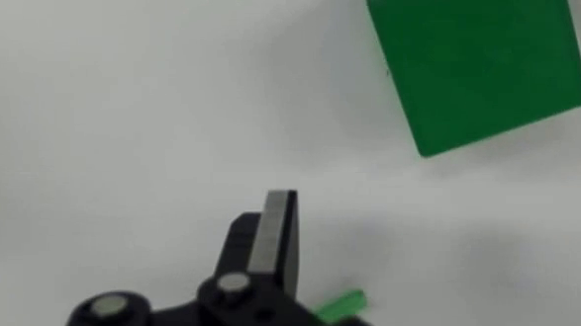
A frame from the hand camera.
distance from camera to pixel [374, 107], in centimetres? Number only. 24
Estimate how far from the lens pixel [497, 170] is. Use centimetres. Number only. 24
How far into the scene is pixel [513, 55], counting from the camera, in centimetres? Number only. 17
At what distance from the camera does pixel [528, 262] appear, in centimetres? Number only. 26
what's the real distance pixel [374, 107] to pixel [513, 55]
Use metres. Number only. 0.07
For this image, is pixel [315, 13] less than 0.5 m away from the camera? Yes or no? Yes
